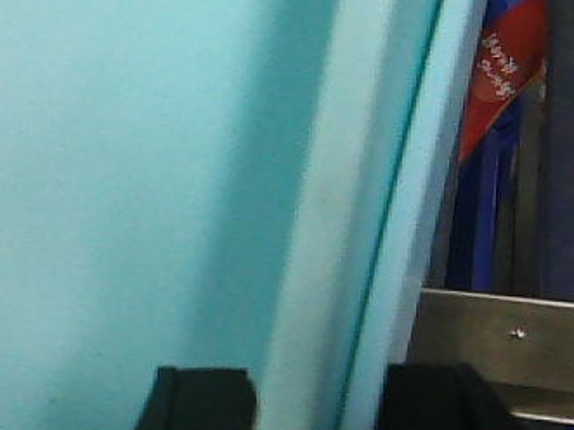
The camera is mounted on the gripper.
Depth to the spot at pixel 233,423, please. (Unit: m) 0.095 m
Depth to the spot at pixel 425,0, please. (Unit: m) 0.112 m
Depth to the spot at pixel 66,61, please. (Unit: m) 0.192 m
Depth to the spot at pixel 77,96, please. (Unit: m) 0.191 m
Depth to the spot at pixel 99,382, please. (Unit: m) 0.181 m
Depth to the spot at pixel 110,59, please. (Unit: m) 0.190 m
